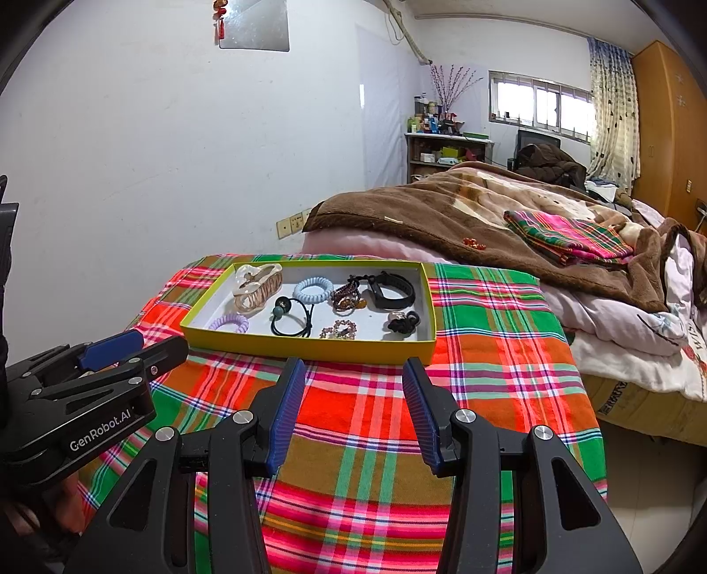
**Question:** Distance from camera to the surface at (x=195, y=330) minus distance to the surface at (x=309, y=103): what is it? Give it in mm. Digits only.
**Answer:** -855

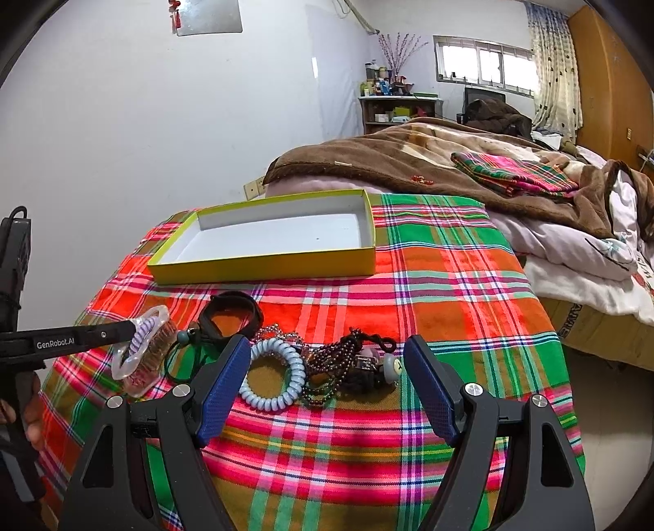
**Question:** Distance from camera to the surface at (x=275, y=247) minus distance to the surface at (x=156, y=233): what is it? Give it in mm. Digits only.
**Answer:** -107

